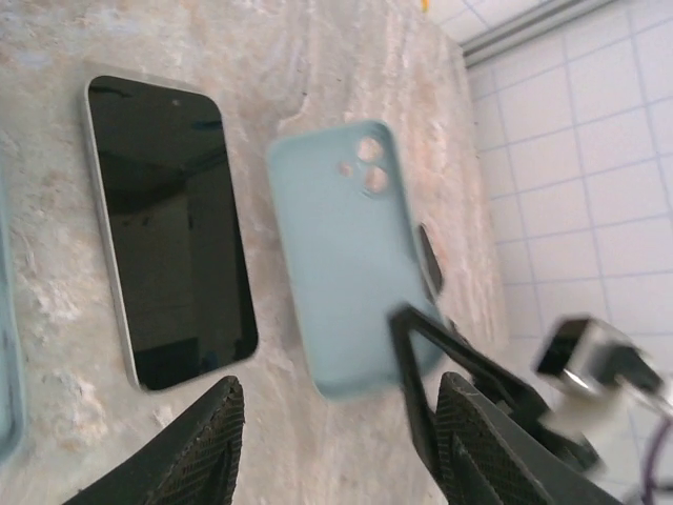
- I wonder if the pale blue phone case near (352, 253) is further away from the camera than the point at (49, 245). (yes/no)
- yes
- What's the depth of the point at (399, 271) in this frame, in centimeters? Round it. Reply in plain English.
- The distance from the camera to the point at (399, 271) is 23 centimeters.
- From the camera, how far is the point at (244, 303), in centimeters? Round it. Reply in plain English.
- The distance between the lens and the point at (244, 303) is 23 centimeters.
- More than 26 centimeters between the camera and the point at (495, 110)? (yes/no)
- yes
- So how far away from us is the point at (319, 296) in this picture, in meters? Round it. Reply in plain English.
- The point at (319, 296) has a depth from the camera of 0.23 meters.
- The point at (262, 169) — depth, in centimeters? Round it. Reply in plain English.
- Measured from the camera, the point at (262, 169) is 26 centimeters away.
